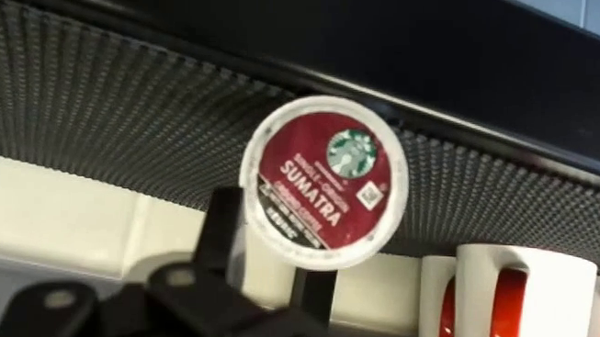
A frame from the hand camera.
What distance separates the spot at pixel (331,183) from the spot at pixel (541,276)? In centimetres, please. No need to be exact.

approx. 25 cm

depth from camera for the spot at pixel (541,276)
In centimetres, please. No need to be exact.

approx. 40 cm

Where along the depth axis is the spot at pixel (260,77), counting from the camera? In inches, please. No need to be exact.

approx. 8 in

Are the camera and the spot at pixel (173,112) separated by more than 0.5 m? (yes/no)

no

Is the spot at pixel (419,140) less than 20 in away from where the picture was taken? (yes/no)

yes

